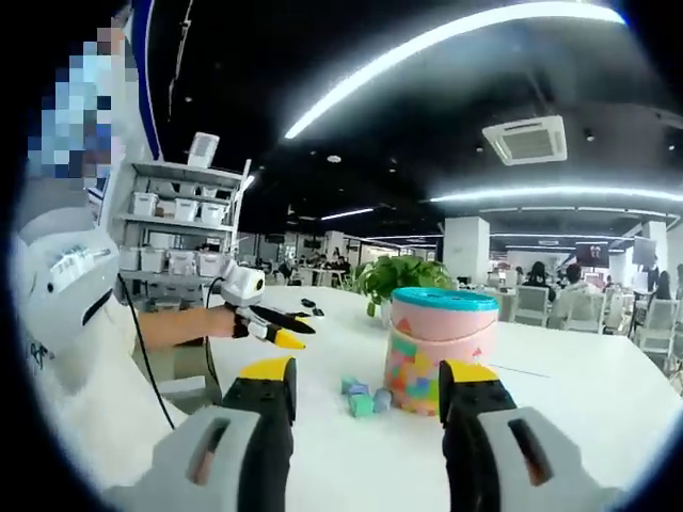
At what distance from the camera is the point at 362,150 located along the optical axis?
3.091 m

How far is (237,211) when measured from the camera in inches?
78.14

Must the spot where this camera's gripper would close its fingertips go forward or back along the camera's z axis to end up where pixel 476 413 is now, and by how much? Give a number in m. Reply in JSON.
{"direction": "back", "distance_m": 0.071}

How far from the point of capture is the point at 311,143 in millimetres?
2978

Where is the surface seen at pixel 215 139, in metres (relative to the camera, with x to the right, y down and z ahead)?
(-1.605, -1.354, 1.838)

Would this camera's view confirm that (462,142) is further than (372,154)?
No

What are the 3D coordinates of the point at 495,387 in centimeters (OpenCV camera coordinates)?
(5.6, 5.2, 6.9)

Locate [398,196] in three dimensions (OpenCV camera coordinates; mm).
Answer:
(860, -1394, 4707)

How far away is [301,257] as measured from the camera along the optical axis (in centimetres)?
647.8

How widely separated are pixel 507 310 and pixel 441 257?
9.884 ft

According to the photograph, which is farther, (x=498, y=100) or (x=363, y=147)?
(x=363, y=147)

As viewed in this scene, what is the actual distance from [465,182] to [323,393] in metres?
4.045

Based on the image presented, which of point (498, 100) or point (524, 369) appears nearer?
point (524, 369)

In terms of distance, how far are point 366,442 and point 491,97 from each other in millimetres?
2577

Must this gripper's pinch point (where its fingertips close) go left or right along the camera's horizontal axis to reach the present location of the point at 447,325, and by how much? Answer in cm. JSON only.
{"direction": "right", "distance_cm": 11.5}

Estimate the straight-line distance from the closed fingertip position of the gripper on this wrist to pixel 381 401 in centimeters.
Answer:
25.0

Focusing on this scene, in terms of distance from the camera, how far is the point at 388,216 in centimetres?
584.7

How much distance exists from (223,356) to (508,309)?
3.206 m

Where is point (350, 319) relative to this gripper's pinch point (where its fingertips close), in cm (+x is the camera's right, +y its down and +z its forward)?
(-4.9, 20.3, 83.3)

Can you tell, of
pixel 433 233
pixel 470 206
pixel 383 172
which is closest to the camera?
pixel 383 172

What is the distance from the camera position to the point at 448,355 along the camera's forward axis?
29.1cm

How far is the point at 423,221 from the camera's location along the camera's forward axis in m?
5.751

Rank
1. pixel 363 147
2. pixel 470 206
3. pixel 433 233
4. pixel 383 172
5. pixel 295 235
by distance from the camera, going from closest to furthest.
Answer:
1. pixel 363 147
2. pixel 383 172
3. pixel 470 206
4. pixel 433 233
5. pixel 295 235

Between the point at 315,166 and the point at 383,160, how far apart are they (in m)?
1.261

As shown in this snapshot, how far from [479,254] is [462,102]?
3.742m

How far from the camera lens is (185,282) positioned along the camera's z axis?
169.8cm

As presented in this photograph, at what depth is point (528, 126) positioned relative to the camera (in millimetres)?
1453
